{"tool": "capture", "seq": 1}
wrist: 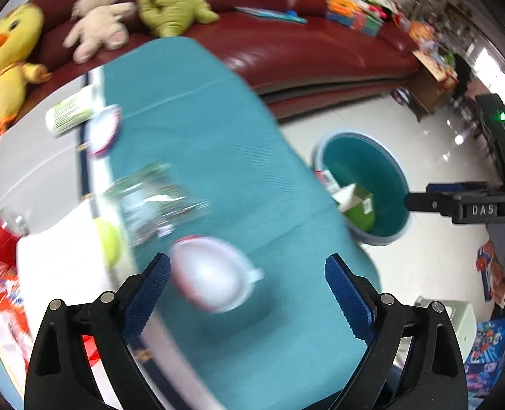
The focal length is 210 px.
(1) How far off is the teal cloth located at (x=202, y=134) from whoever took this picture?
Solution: around 23.4 cm
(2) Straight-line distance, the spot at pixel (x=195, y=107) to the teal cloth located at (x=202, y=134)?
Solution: around 5.4 cm
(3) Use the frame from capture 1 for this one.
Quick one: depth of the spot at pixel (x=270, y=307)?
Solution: around 17.3 cm
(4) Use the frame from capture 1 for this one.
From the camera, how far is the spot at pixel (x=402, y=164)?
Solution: around 97.9 cm
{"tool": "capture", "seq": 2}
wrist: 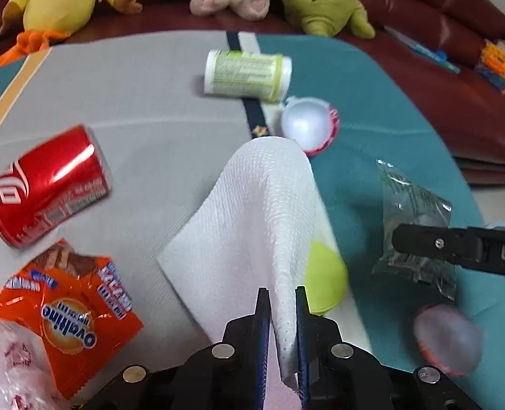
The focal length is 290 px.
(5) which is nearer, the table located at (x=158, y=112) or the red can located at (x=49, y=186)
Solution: the red can
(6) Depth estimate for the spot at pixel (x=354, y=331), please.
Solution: around 18.1 cm
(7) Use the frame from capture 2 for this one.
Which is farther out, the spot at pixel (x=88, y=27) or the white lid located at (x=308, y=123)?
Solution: the spot at pixel (x=88, y=27)
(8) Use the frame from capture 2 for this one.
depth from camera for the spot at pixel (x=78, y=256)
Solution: around 14.3 cm
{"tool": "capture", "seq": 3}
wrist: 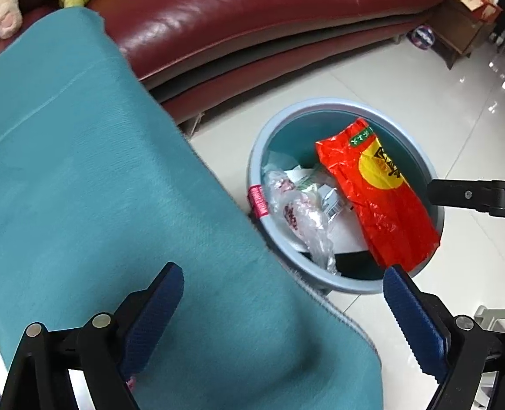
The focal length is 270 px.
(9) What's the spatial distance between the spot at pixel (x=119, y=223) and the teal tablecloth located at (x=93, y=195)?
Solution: around 3.0 cm
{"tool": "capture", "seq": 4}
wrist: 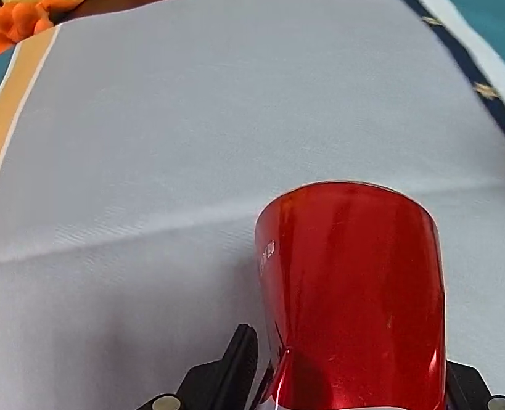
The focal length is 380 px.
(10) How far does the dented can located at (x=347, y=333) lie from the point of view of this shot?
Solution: around 7.2 cm
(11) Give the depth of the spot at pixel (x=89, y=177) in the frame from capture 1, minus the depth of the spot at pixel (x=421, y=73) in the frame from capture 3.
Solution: -90.7 cm
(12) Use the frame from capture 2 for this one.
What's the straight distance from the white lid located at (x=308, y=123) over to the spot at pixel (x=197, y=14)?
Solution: around 50.4 cm
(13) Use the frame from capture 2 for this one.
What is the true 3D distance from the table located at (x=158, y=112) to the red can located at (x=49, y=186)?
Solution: around 15.1 cm
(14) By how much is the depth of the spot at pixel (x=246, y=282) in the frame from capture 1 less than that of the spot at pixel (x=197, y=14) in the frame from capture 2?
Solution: 39.6 cm
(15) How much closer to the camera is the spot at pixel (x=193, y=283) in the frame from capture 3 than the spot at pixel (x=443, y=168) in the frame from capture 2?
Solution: 14.9 cm
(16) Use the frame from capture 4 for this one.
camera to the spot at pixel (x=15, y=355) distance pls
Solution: around 14.0 cm
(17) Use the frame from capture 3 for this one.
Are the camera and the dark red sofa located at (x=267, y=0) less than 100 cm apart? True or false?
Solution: true
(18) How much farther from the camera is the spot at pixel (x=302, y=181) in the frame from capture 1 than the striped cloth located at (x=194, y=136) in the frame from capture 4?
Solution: 3.1 cm
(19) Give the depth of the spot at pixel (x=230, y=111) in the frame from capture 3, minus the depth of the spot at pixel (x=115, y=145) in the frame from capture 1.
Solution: 61.4 cm
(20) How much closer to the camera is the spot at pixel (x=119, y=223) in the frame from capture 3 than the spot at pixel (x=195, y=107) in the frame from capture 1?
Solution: 9.6 cm
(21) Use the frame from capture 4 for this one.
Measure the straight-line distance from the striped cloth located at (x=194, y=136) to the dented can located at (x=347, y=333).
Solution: around 14.7 cm
